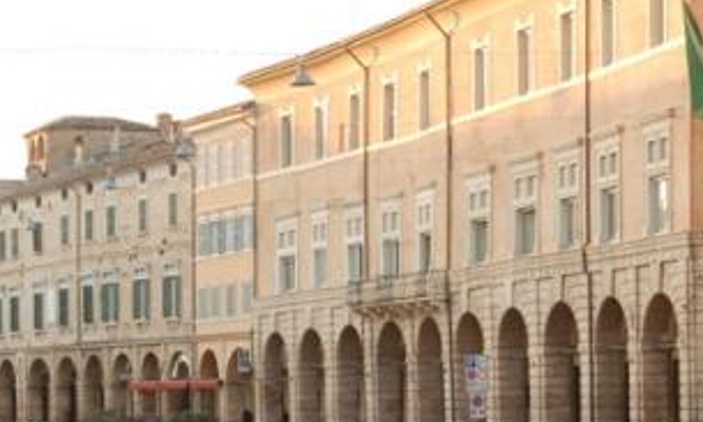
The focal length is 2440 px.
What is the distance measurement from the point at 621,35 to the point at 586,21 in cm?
253

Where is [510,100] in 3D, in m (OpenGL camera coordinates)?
(4.72, 3.28, -72.75)

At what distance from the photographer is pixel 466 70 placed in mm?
75996

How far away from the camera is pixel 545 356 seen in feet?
228

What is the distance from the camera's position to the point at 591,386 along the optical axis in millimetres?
66398

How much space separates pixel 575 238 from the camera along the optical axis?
68430mm

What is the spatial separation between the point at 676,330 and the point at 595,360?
405 centimetres

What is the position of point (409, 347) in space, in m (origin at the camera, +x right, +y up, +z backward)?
(1.87, -4.41, -79.11)

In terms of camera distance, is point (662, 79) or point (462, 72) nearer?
point (662, 79)

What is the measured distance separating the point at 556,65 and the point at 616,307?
300 inches

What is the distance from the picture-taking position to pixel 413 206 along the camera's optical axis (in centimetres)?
7998

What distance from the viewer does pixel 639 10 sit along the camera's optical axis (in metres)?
64.5

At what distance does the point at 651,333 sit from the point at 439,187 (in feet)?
50.7

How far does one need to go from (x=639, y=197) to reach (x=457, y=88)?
44.7ft

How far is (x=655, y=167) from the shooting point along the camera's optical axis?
63.2 metres

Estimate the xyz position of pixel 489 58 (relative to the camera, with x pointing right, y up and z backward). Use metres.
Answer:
(4.19, 4.61, -74.20)

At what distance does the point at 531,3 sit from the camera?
234 ft

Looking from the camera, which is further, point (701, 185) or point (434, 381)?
point (434, 381)

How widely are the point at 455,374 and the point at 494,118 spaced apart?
27.1 feet

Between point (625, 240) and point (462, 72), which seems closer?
point (625, 240)

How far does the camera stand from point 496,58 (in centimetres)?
7371
